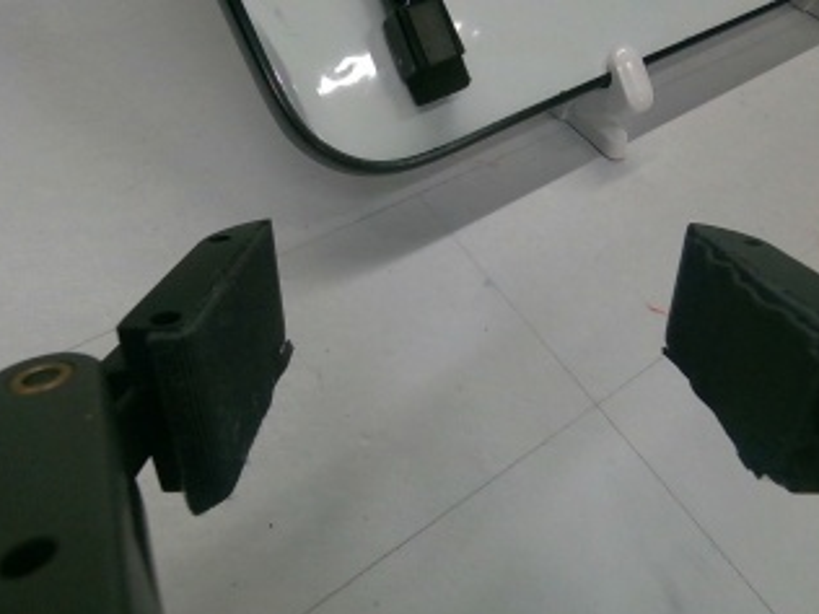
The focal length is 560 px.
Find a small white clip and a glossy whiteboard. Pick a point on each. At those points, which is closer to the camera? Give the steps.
Small white clip: pixel (597, 112), depth ≈ 20.5 cm
Glossy whiteboard: pixel (540, 45), depth ≈ 17.8 cm
Depths: 17.8 < 20.5
Closer: glossy whiteboard
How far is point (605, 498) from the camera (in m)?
0.14
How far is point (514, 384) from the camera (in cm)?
16.0
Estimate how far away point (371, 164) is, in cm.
15.6
